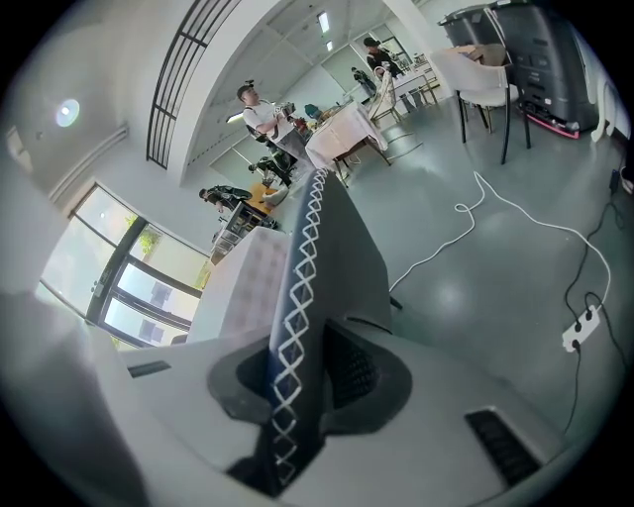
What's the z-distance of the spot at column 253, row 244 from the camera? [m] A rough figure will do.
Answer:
Relative to the camera, the spot at column 253, row 244 sits at a depth of 0.5 meters.
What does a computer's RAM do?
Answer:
Temporarily stores data in use
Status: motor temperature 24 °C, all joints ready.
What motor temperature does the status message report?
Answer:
The motor temperature is reported as 24 °C.
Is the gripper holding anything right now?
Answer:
No, the gripper doesn't appear to be holding anything.
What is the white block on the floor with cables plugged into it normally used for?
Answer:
Powering several electrical devices
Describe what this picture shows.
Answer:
A fisheye view of a bright room with a grey floor, where several people are near cloth-covered tables, with chairs, cables and large glass windows or doors around them.
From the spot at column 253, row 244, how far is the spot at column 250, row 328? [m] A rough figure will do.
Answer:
As the crow flies, the spot at column 253, row 244 to the spot at column 250, row 328 is 0.3 meters.
